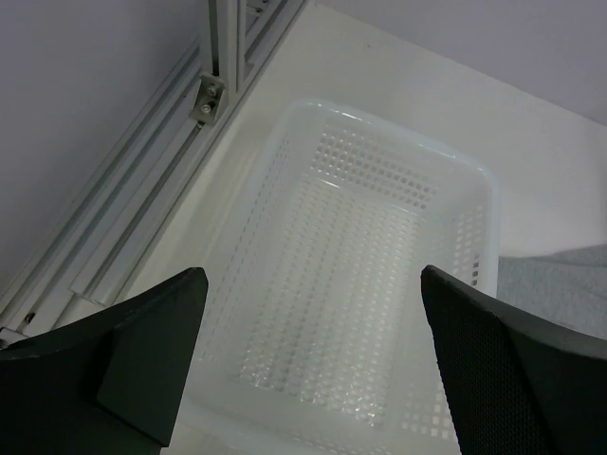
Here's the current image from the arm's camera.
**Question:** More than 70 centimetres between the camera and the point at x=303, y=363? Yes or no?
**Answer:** no

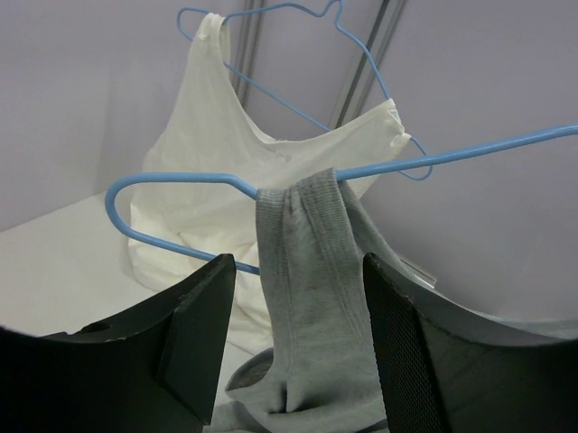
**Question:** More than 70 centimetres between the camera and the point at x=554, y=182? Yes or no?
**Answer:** no

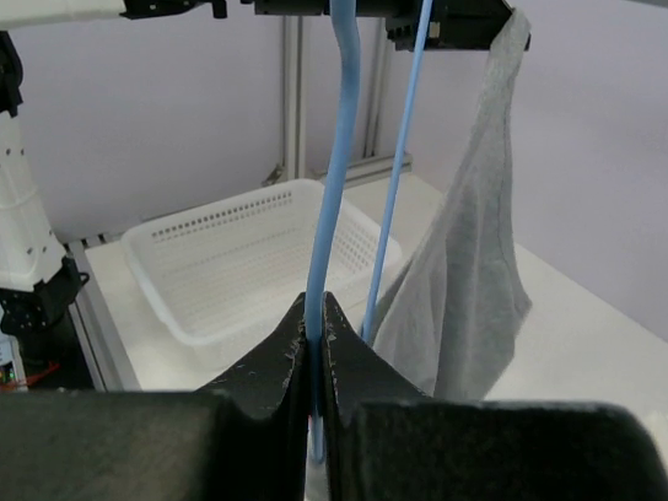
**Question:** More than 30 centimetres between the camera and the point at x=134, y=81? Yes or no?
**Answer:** yes

